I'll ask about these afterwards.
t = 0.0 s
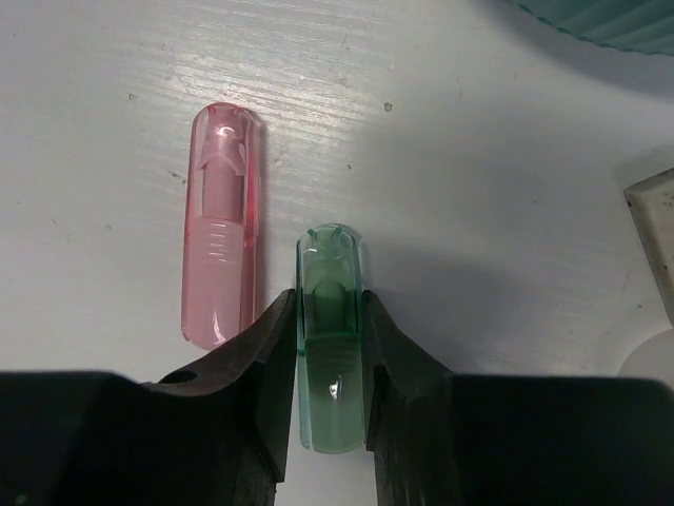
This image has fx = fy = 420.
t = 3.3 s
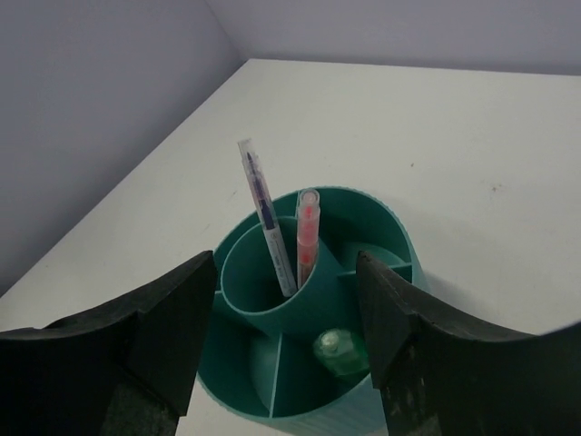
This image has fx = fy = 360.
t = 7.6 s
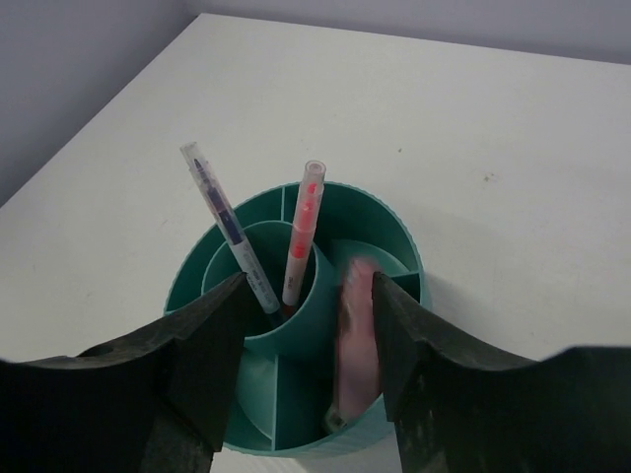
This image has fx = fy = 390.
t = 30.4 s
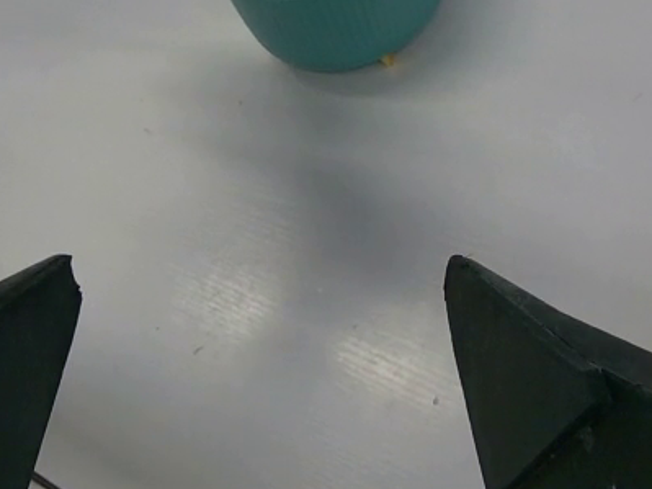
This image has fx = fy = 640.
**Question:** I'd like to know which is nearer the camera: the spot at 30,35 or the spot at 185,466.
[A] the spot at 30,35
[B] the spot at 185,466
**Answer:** B

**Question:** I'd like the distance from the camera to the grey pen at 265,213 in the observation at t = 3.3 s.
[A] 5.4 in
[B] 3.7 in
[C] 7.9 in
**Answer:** C

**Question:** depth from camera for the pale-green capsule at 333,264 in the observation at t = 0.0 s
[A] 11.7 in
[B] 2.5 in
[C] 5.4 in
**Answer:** C

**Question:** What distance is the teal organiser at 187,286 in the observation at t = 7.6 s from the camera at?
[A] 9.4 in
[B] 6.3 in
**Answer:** A

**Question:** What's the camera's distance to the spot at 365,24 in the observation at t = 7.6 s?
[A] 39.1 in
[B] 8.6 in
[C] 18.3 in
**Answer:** C

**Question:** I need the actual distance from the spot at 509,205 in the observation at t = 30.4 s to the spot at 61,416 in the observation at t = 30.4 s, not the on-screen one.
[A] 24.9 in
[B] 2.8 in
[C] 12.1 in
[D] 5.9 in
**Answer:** C

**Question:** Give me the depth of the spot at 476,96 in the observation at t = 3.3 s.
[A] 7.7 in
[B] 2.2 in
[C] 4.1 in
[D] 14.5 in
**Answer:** D

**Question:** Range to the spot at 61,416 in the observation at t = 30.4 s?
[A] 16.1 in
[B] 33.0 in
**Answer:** A

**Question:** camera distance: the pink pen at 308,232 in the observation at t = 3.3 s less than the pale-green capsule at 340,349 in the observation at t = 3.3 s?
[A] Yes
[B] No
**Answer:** A

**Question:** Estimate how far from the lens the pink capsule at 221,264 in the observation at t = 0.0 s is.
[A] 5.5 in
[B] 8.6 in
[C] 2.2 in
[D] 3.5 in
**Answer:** A

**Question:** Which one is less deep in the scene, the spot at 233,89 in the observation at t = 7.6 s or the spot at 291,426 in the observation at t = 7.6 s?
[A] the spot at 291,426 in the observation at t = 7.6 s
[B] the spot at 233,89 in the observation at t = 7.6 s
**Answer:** A

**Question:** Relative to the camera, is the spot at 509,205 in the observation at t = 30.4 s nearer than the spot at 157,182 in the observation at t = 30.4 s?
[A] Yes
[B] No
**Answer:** A

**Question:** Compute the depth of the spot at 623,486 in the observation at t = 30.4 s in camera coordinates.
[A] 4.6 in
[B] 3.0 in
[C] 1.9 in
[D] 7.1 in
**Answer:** B

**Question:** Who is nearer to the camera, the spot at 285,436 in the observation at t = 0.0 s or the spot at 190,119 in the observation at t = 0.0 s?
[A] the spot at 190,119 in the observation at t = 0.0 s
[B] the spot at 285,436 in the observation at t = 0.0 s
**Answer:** B

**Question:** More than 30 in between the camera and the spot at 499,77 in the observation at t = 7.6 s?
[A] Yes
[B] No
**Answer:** B

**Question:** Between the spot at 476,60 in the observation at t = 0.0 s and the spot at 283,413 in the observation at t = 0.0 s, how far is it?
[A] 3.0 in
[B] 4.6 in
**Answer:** B

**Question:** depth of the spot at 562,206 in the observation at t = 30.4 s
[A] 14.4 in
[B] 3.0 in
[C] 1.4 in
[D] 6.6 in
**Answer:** A

